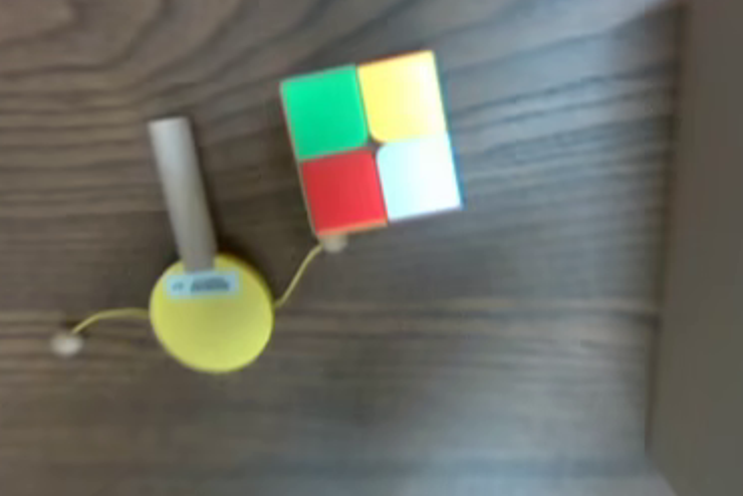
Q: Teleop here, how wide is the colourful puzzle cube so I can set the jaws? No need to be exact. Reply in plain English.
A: A grasp on the colourful puzzle cube requires a jaw opening of about 2 inches.
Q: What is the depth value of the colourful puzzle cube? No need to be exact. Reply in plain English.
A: The photo places the colourful puzzle cube at a depth of 8 inches.
